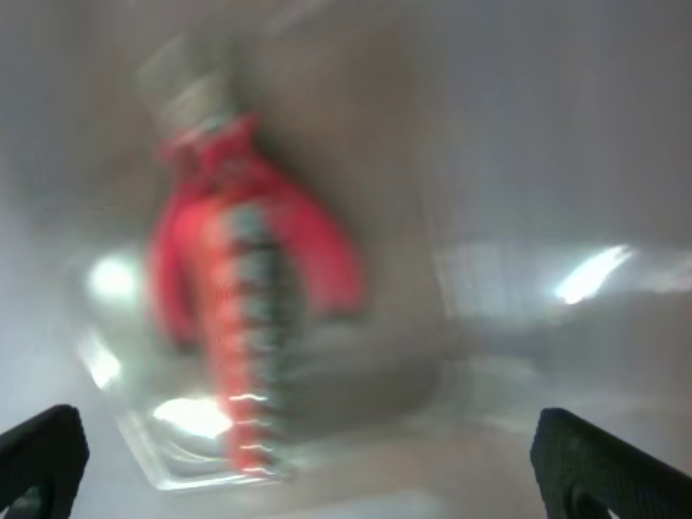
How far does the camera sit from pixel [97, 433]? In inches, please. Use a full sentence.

The distance from the camera to pixel [97, 433] is 8.1in.

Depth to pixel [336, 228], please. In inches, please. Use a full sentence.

Relative to the camera, pixel [336, 228] sits at a depth of 6.9in.

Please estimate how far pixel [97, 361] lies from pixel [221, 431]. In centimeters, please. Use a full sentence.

The distance of pixel [97, 361] from pixel [221, 431] is about 6.3cm.

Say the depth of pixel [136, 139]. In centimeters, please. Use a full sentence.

The estimated depth of pixel [136, 139] from the camera is 15.9cm.

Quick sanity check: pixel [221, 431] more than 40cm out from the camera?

No

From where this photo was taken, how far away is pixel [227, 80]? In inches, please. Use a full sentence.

From the viewpoint of this photo, pixel [227, 80] is 6.0in away.

